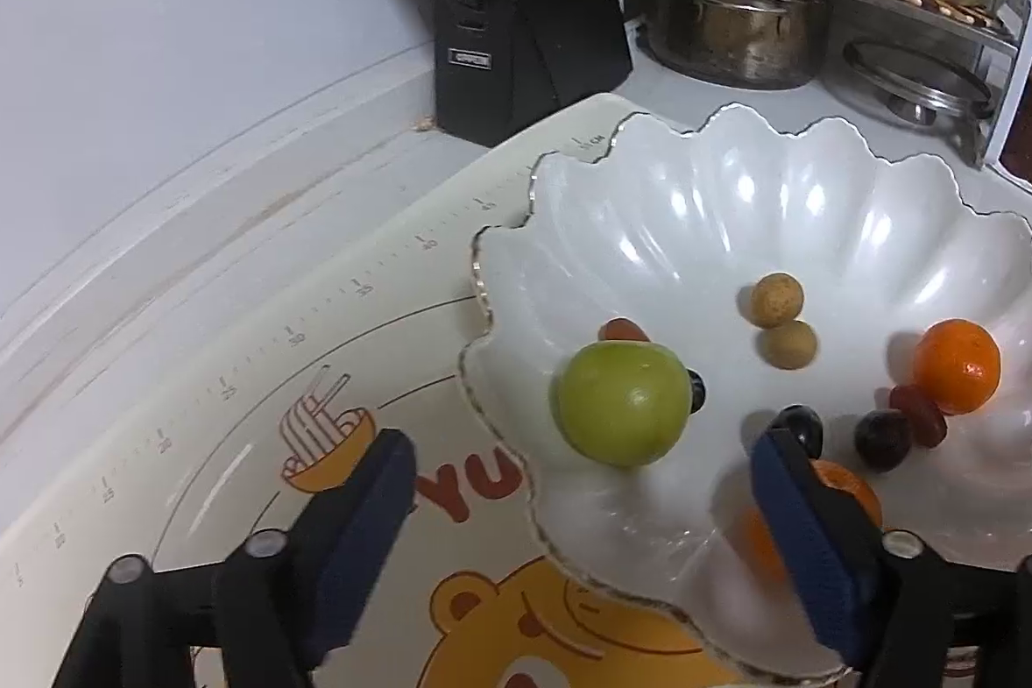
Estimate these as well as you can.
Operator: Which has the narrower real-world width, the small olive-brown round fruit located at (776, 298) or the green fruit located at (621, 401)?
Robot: small olive-brown round fruit
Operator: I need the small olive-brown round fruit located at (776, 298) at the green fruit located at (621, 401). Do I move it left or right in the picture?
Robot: left
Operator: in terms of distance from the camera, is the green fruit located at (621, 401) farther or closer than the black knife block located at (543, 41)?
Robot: closer
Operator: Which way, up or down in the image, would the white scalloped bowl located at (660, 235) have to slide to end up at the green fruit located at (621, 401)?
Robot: down
